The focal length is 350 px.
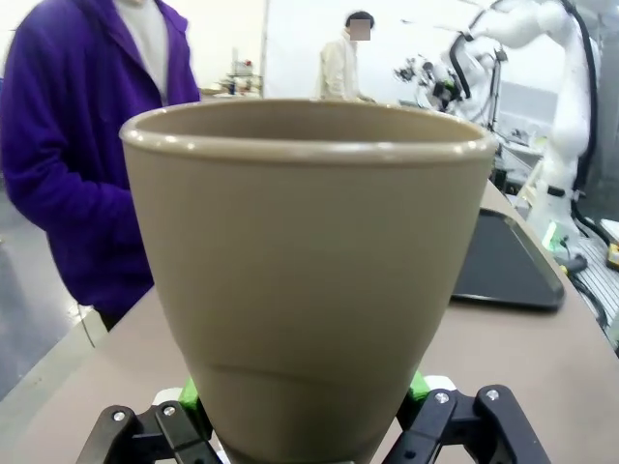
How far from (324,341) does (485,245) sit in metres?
0.590

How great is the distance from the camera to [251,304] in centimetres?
6.5

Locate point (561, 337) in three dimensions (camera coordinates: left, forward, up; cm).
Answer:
(-32.3, 34.3, -12.3)

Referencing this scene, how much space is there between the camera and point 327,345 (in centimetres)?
6.9

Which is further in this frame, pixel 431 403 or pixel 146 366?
pixel 146 366

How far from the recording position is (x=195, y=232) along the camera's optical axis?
0.200 feet

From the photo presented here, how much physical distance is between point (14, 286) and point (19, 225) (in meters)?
1.172

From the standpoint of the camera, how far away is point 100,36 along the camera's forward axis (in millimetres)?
440

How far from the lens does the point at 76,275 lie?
1.799ft

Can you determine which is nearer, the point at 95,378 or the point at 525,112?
the point at 95,378

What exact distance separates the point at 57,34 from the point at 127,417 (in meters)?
0.578

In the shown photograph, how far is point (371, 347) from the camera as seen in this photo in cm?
7.2

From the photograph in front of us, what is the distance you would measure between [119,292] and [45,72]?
1.346ft

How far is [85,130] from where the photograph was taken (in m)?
0.472

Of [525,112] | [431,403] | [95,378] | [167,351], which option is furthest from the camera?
[525,112]

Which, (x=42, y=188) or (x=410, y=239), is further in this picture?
(x=42, y=188)

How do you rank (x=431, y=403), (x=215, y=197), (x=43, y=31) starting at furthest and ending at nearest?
(x=43, y=31) > (x=431, y=403) > (x=215, y=197)

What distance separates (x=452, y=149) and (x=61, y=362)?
1875 mm

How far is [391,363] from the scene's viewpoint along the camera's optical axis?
0.078 m

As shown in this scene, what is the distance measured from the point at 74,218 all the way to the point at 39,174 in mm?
93

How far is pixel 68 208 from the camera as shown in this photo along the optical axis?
0.457m

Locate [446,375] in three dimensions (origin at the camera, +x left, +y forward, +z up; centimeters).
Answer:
(-14.0, 30.6, -13.3)

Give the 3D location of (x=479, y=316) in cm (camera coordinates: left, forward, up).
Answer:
(-21.8, 39.0, -9.5)
